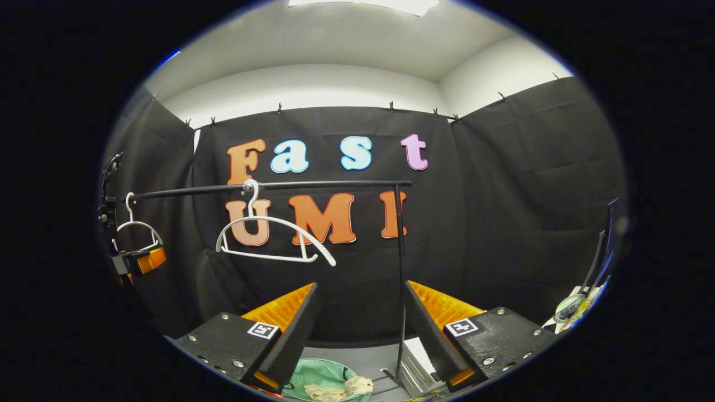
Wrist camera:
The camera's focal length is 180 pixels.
[request] I want to know how far pixel (291, 128) is from the camera.
1) 271.9 centimetres
2) 167.7 centimetres
3) 103.5 centimetres
[reply] 3
[request] depth of pixel (297, 272)
1) 172.0 centimetres
2) 99.3 centimetres
[reply] 2
[request] Give the depth of pixel (429, 129) relative to the camera.
1) 121.0 centimetres
2) 64.1 centimetres
[reply] 1
[request] Camera distance of pixel (244, 262)?
1) 165.9 centimetres
2) 96.0 centimetres
3) 55.5 centimetres
[reply] 2
